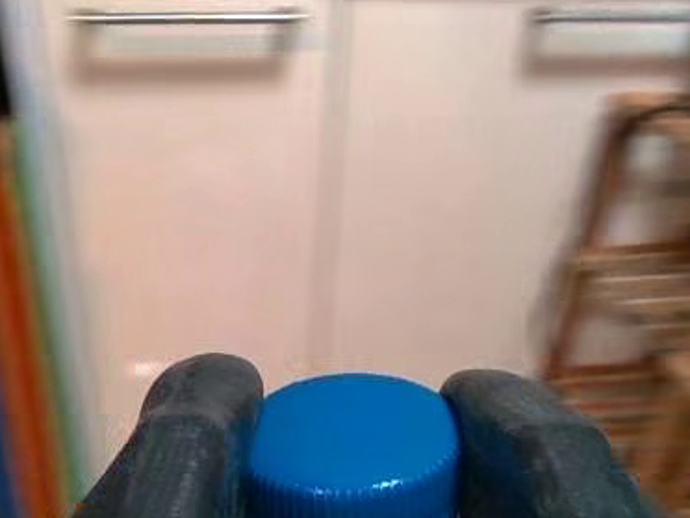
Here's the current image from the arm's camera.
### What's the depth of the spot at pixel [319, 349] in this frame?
89.5 centimeters

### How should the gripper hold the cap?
Firmly, by its ridged sides

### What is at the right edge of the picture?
It is a blurry brown wooden frame with steps, like a stepladder.

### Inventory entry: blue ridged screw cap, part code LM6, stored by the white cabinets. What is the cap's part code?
LM6

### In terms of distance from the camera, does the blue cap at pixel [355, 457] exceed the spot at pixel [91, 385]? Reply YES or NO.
NO

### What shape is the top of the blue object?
Round

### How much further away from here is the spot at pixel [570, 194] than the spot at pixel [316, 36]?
14.1 centimeters

